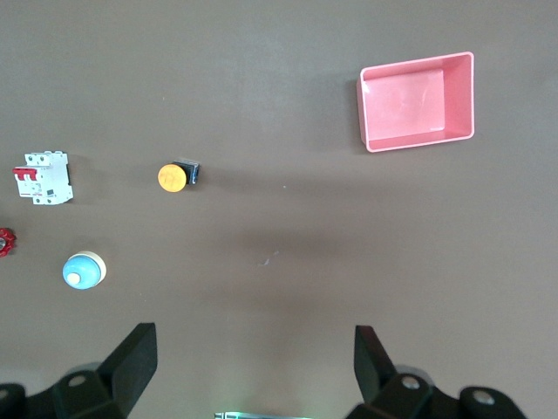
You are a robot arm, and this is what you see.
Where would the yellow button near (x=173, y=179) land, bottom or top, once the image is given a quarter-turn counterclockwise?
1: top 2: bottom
2
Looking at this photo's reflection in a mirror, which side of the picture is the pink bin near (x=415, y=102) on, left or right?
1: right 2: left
2
